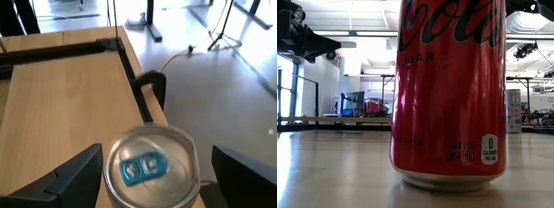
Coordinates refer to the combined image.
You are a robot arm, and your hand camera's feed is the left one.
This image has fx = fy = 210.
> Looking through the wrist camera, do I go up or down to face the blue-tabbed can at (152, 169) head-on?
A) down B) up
A) down
